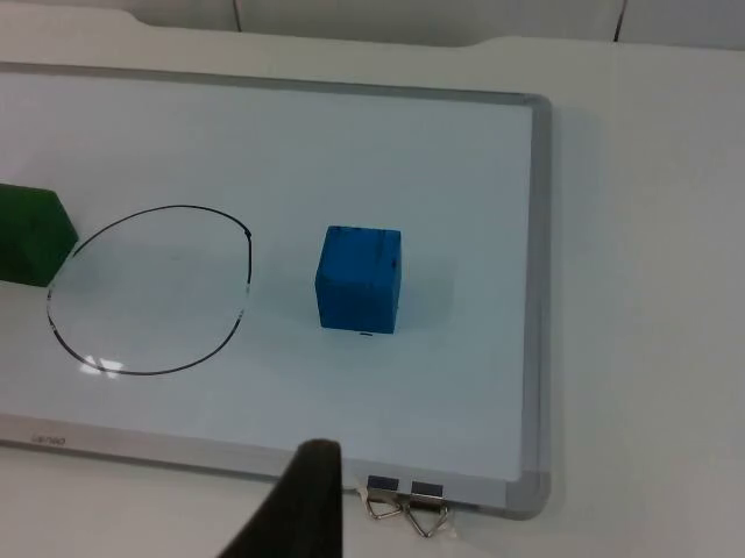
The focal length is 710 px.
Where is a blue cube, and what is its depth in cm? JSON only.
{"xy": [359, 280], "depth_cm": 43.5}
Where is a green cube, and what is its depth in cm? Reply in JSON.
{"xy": [32, 236], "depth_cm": 48.9}
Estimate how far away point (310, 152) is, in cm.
59.9
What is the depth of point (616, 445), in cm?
41.7
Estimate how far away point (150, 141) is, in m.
0.62
